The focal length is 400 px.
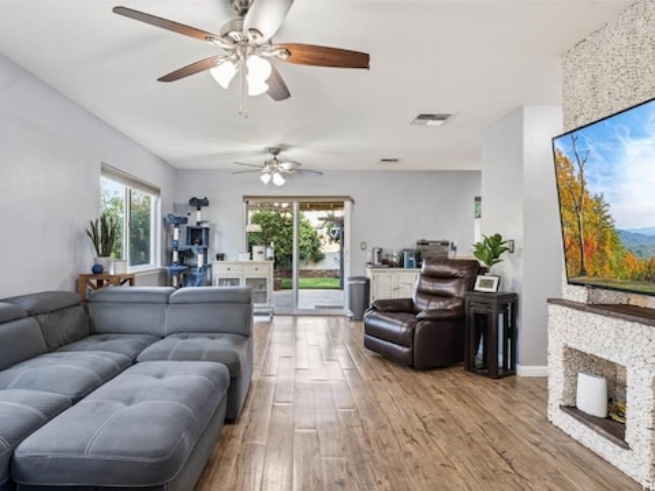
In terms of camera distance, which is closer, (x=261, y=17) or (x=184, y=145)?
(x=261, y=17)

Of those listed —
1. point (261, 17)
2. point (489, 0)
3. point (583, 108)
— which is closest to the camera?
point (261, 17)

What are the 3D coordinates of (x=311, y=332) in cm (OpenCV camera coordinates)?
(-23, 121, 557)

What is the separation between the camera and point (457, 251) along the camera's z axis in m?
7.26

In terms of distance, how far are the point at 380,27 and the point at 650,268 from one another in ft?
6.39

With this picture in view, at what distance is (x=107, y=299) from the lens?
3.20 m

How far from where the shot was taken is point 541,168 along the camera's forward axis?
378cm

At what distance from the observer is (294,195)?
7048 mm

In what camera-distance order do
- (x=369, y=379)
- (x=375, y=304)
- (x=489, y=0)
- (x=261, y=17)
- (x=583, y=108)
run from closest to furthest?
(x=261, y=17), (x=489, y=0), (x=583, y=108), (x=369, y=379), (x=375, y=304)

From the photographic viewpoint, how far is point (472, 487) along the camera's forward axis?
6.55ft

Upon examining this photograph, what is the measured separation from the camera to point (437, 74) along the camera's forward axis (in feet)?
10.3

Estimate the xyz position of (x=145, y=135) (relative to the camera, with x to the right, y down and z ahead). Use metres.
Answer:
(-2.23, -1.34, 4.71)

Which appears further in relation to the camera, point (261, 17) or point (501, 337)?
point (501, 337)

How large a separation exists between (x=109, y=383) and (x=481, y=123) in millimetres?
4190

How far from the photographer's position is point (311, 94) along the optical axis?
349cm

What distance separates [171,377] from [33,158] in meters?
2.22

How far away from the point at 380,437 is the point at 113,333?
2179 millimetres

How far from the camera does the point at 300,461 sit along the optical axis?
2159 mm

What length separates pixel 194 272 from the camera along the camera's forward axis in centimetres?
651

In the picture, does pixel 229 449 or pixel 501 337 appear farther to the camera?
pixel 501 337

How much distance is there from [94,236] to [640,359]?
4.25 meters

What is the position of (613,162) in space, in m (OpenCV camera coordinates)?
(1.51, -0.44, 2.22)

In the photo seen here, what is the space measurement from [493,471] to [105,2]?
3262mm
